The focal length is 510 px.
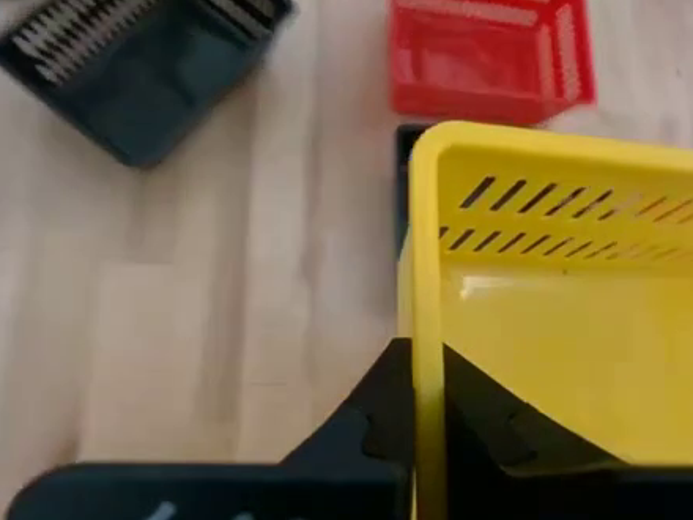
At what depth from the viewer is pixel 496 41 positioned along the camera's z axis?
1.383 ft

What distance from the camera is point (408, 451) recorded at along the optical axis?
60mm

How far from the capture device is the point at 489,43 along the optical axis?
0.420 m

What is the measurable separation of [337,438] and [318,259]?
0.295 meters

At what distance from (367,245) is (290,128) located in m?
0.103

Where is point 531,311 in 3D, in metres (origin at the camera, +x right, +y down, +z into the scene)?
(0.054, 0.015, 0.147)

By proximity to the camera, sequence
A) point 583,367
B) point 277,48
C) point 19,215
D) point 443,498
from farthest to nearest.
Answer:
point 277,48
point 19,215
point 583,367
point 443,498

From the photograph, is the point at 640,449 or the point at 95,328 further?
the point at 95,328

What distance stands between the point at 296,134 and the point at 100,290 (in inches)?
6.74

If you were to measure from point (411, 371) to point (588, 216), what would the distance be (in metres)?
0.062

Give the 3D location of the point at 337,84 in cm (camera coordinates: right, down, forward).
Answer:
(-0.6, -13.4, 39.2)

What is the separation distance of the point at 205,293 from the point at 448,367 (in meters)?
0.275

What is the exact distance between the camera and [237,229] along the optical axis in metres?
0.353

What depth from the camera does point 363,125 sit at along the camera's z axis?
387 millimetres

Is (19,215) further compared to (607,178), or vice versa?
(19,215)

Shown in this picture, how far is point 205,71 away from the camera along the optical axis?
1.235 feet

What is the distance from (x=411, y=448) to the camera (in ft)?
0.202

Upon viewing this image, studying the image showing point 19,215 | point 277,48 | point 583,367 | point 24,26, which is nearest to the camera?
point 583,367

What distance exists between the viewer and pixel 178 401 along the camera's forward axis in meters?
0.321

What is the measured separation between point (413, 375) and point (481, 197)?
4.4cm

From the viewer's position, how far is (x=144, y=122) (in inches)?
14.17

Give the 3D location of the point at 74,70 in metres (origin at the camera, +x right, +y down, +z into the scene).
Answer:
(-0.182, -0.127, 0.348)

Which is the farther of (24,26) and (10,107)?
(10,107)
